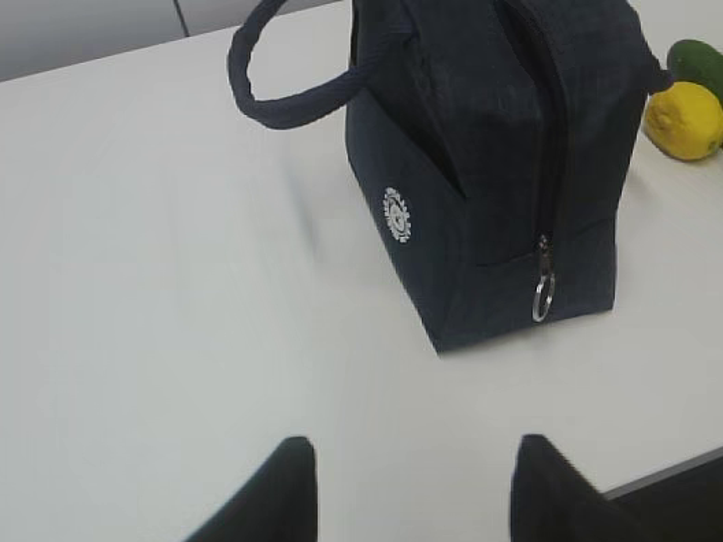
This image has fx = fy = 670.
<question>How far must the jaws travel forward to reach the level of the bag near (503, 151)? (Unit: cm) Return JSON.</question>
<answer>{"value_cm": 21.7}</answer>
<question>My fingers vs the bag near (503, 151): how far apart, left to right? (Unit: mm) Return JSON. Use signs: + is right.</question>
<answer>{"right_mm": 44}</answer>
